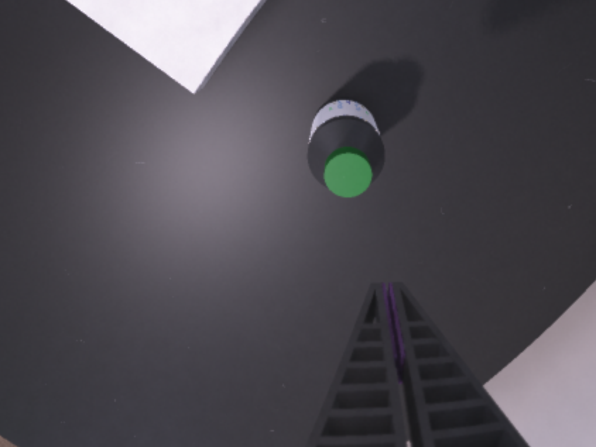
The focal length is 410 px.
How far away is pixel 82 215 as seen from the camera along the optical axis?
42.0cm

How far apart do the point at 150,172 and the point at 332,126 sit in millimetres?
210

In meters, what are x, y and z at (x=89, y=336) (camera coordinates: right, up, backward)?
(-0.301, -0.164, -0.520)

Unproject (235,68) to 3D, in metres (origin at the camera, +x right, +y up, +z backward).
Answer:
(-0.057, 0.134, -0.333)

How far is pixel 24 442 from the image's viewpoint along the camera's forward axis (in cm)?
77.7

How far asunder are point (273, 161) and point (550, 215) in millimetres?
296

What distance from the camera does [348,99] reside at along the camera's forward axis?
0.329m

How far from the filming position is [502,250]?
40.1 centimetres

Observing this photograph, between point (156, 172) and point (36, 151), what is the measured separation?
0.155 metres

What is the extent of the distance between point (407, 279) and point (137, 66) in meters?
0.349

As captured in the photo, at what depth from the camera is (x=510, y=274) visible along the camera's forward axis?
1.365 feet

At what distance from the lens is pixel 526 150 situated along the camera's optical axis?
1.131ft

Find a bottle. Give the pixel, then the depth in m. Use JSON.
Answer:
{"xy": [345, 147], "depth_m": 0.254}

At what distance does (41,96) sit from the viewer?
14.02 inches

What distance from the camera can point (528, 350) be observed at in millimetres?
611
